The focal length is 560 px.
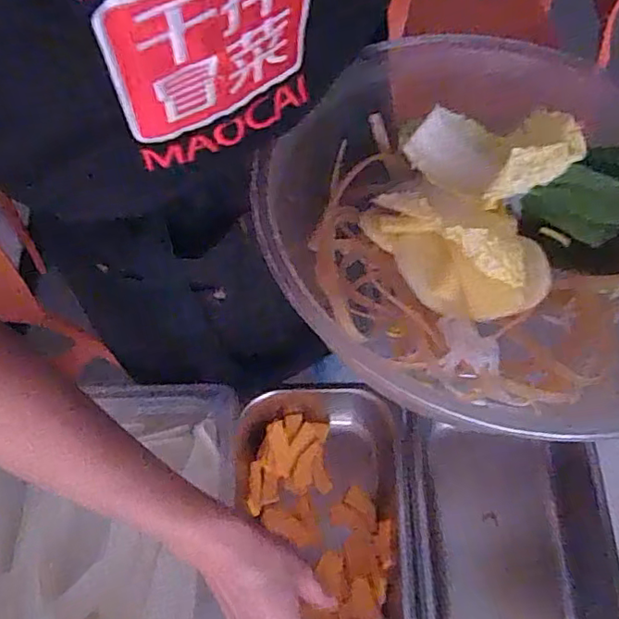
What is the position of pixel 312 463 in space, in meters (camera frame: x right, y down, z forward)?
(0.002, 0.167, 0.593)

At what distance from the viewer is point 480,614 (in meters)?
0.540

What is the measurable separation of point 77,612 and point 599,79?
1.997 ft

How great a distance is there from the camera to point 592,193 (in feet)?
1.282

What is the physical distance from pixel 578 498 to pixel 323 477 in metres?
0.252

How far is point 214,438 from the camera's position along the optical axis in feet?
1.820

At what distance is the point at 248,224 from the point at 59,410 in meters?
0.176

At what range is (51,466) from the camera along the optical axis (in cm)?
33.2

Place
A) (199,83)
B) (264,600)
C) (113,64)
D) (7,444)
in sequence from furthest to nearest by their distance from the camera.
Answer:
(264,600) → (7,444) → (199,83) → (113,64)

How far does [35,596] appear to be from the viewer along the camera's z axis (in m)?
0.512

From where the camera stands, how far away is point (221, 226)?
0.393 m

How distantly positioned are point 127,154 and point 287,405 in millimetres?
373

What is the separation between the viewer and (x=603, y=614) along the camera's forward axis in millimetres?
485

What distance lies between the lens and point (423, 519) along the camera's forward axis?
517 millimetres

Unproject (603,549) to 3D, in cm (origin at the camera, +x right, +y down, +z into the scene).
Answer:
(27.0, 22.1, 50.2)

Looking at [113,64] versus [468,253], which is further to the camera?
[468,253]

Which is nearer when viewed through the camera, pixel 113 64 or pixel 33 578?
pixel 113 64

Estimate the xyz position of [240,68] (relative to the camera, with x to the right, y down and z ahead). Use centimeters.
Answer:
(-3.4, -11.4, 28.6)

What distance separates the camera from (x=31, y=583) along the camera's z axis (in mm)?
520

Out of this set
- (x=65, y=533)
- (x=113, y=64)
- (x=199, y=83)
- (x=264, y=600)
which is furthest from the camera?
(x=65, y=533)

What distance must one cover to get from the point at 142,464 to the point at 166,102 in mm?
217

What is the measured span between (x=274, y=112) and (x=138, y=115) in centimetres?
8.4

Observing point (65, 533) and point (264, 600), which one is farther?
point (65, 533)
